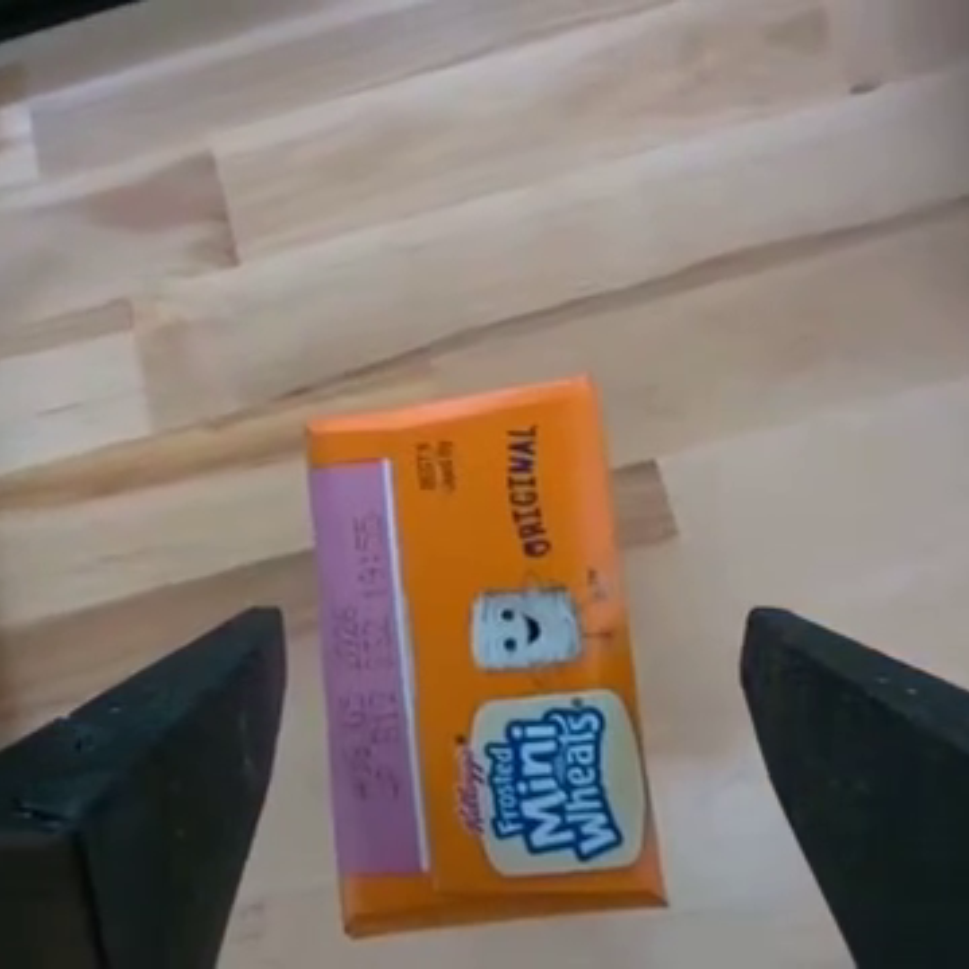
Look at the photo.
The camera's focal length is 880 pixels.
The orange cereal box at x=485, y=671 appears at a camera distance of 4.5 inches.
